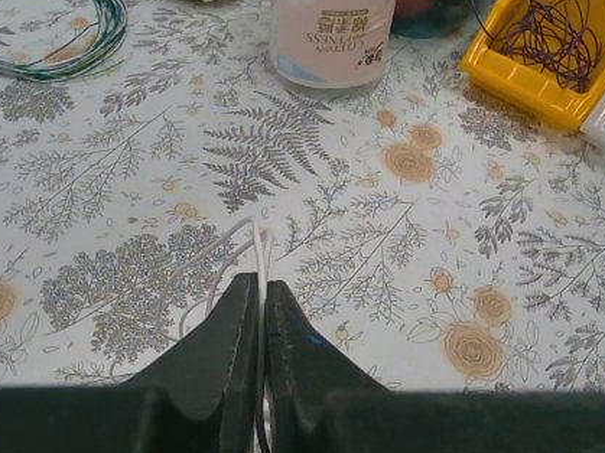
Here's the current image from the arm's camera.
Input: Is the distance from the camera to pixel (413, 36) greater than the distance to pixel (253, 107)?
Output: yes
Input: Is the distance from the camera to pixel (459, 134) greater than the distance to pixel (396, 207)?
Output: yes
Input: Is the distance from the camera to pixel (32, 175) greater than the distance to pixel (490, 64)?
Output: no
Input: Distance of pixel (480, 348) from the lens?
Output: 384mm
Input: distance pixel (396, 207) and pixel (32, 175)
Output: 278mm
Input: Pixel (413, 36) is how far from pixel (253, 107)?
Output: 220mm
